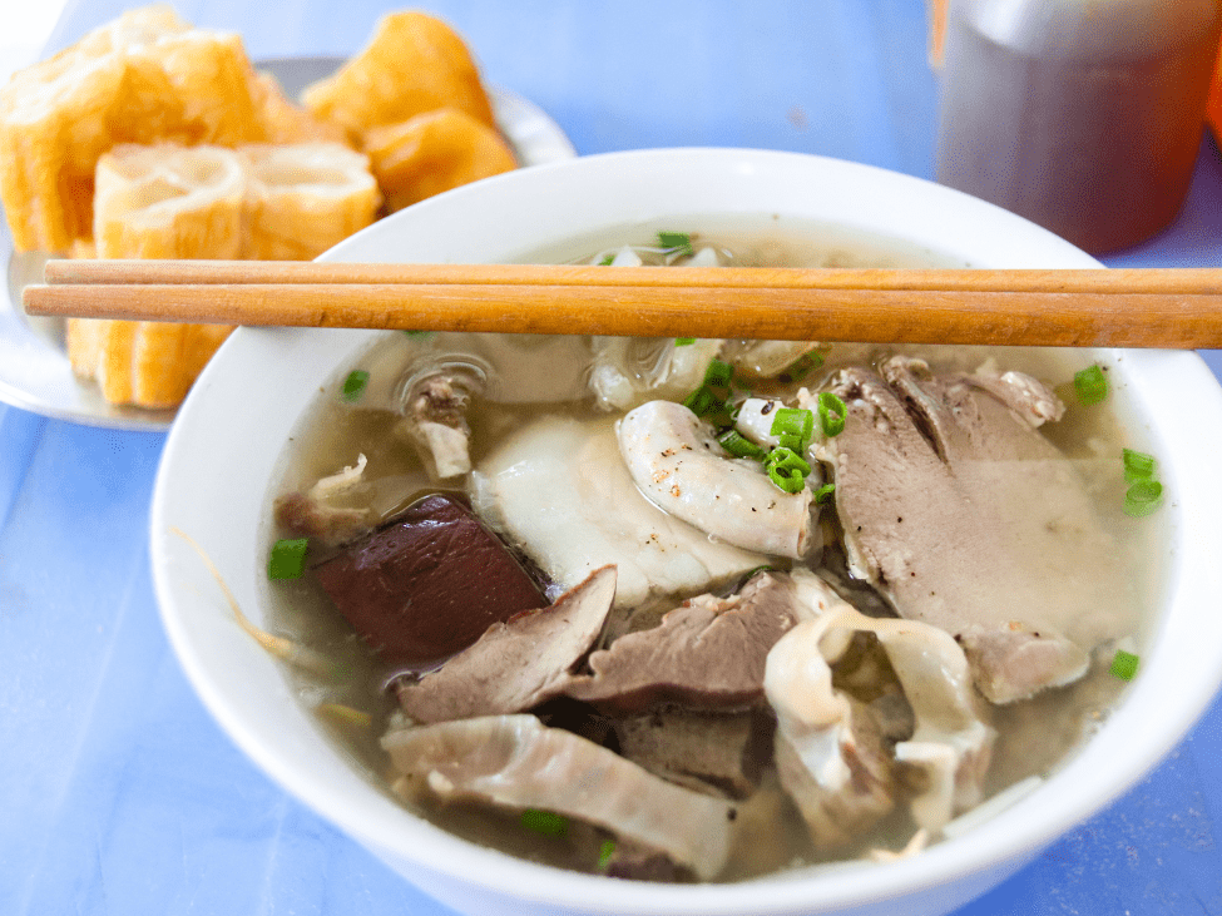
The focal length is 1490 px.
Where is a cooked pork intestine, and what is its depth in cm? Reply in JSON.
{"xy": [845, 734], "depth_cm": 23.0}
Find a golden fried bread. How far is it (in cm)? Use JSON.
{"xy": [208, 228], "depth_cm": 32.9}
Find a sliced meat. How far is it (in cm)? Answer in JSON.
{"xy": [563, 785], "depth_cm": 22.4}
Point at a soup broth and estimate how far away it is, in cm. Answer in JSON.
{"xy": [649, 597], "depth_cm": 25.9}
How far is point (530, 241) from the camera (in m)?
0.313
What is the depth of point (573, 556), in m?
0.264
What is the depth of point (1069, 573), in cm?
26.0
